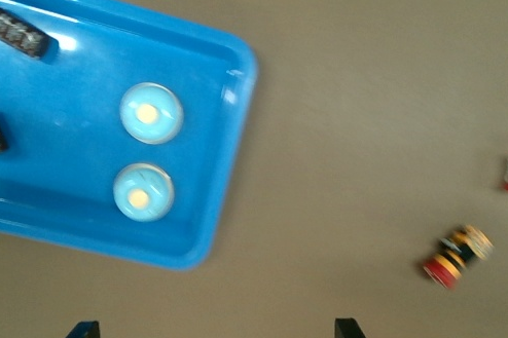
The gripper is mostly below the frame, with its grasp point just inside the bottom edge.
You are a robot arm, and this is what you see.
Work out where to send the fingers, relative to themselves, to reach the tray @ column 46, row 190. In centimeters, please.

21.2 cm to the left, 1.7 cm up, 29.5 cm forward.

